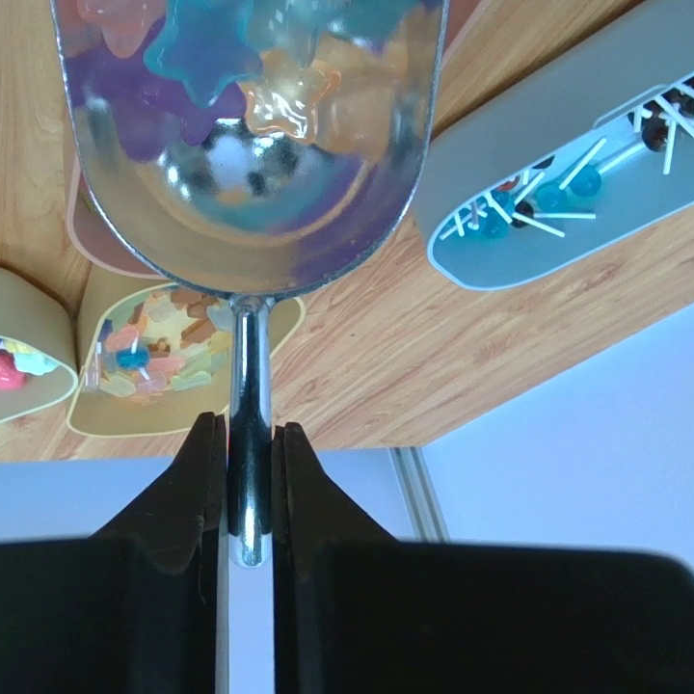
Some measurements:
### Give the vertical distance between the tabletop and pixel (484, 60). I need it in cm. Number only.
0.0

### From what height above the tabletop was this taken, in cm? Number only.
18.6

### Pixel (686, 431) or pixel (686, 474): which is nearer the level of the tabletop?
pixel (686, 431)

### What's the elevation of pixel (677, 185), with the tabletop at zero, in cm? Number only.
3.2

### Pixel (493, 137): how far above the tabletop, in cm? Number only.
2.4

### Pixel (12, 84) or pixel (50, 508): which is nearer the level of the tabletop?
pixel (12, 84)

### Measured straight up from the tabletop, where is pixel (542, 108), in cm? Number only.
2.4

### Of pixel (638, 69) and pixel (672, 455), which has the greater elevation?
pixel (672, 455)

